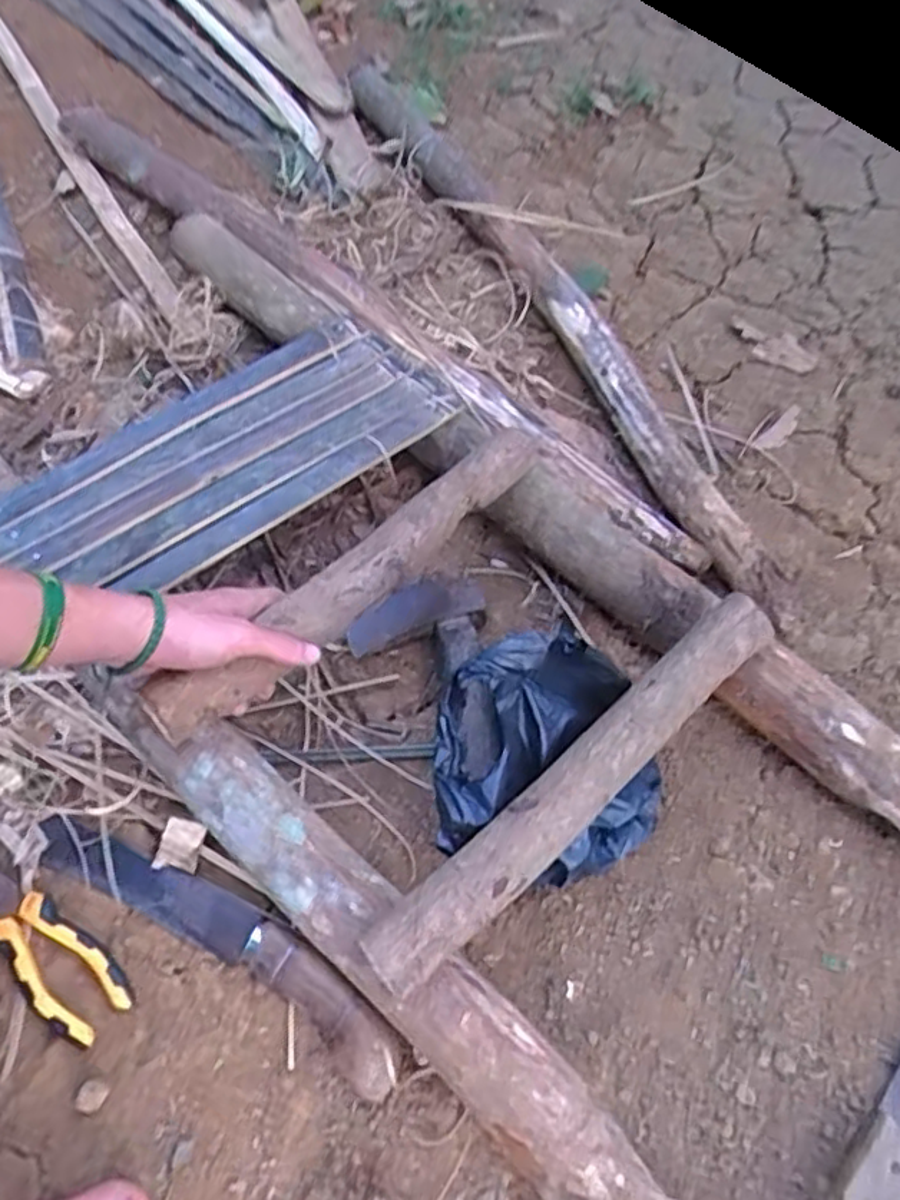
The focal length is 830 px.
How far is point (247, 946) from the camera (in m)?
0.546
